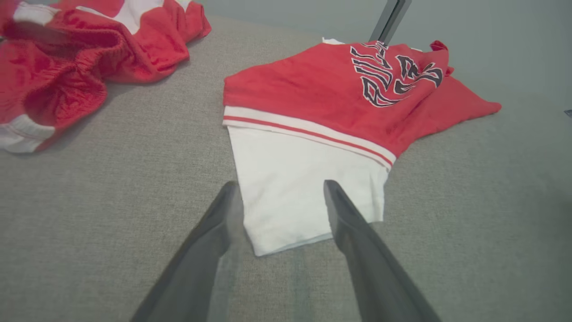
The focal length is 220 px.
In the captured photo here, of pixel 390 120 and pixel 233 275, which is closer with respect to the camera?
pixel 233 275

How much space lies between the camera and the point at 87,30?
166mm

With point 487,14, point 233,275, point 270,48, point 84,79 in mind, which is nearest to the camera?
point 233,275

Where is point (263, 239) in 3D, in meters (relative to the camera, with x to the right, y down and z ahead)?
(-0.016, 0.048, 0.153)

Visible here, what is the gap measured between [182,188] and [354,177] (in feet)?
0.453

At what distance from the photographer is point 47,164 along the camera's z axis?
15.1 centimetres

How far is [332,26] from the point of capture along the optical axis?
24.44 inches

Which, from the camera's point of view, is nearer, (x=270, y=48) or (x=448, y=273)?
(x=448, y=273)

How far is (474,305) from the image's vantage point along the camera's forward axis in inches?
6.41

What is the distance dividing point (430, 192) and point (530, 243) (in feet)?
0.370

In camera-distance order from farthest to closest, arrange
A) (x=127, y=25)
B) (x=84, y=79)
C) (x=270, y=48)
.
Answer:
(x=270, y=48) > (x=127, y=25) > (x=84, y=79)

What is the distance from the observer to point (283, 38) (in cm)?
33.4

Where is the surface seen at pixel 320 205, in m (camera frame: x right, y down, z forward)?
(0.026, 0.027, 0.174)

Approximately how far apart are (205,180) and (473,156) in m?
0.289

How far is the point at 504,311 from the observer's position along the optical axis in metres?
0.163

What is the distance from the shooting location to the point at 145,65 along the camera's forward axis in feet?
0.653

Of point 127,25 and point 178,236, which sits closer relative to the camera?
point 178,236

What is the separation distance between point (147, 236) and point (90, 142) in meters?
0.093

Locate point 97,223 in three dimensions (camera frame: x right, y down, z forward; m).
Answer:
(-0.123, 0.034, 0.138)

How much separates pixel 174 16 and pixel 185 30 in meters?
0.017

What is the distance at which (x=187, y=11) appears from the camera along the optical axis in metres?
0.269

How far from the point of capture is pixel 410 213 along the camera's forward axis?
0.191 m

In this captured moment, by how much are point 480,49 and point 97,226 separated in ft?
3.370
